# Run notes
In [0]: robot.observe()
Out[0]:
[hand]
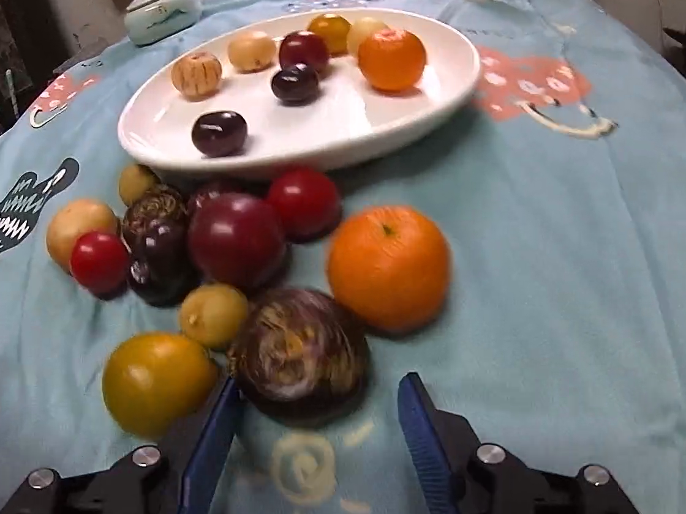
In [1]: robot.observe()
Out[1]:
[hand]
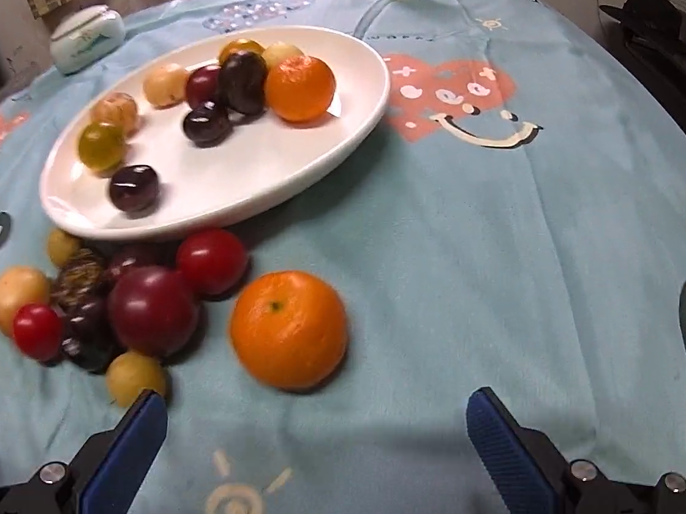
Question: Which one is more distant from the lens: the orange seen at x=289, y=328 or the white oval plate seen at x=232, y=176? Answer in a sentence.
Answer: Checking the orange seen at x=289, y=328 against the white oval plate seen at x=232, y=176, the farther from the camera turns out to be the white oval plate.

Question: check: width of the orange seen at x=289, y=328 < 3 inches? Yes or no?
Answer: yes

